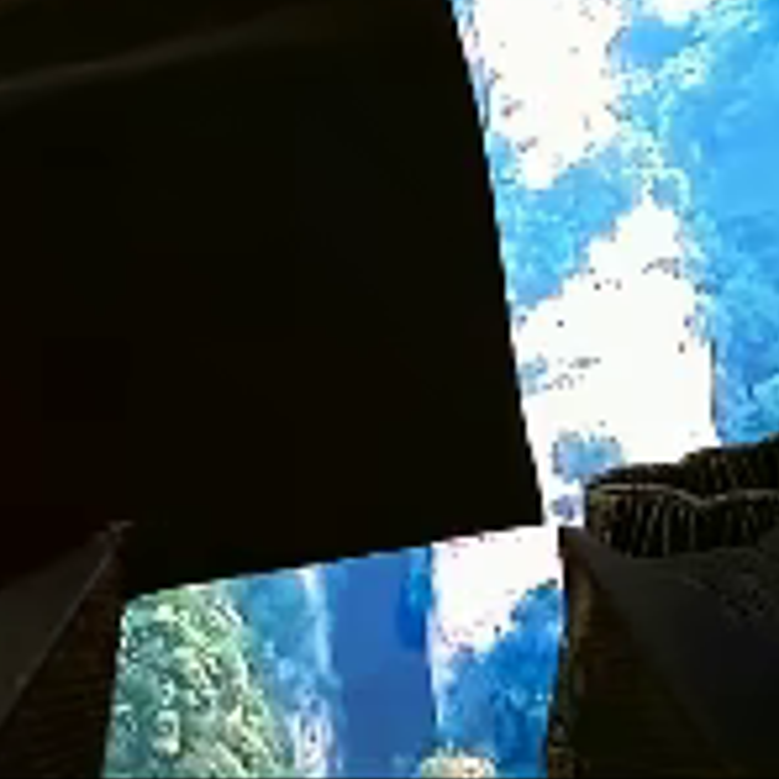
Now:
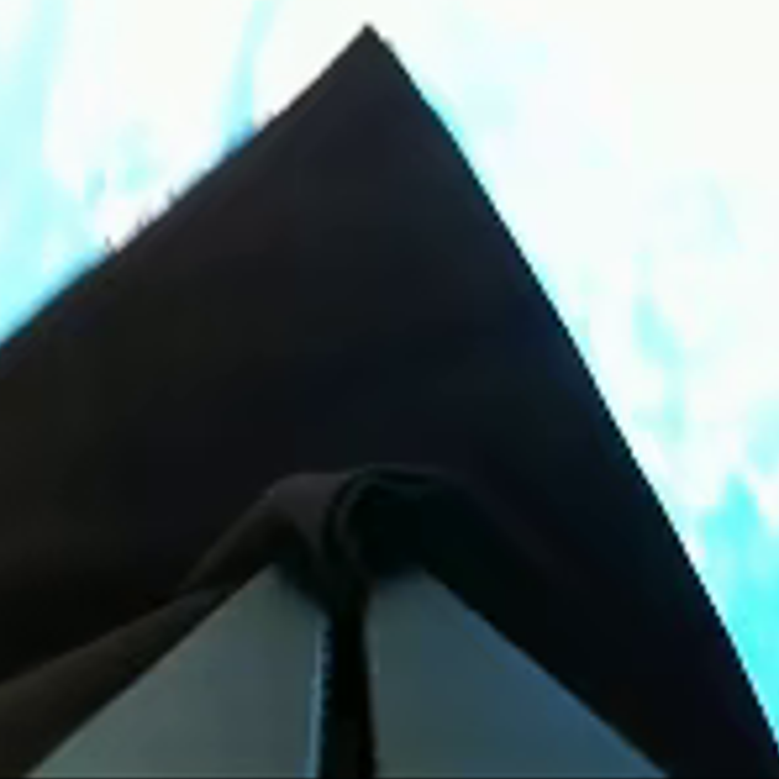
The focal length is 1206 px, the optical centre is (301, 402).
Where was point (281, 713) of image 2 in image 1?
on the gripper
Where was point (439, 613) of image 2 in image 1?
on the gripper
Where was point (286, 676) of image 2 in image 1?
on the gripper
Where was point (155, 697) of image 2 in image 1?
on the gripper
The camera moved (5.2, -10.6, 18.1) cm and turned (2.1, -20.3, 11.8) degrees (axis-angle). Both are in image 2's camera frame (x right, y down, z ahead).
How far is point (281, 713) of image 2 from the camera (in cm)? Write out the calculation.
Match in image 1: it moves with the camera, so can't triangulate
Estimated depth ≈ 11.2 cm
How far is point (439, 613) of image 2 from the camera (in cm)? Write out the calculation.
Match in image 1: it moves with the camera, so can't triangulate
Estimated depth ≈ 13.5 cm
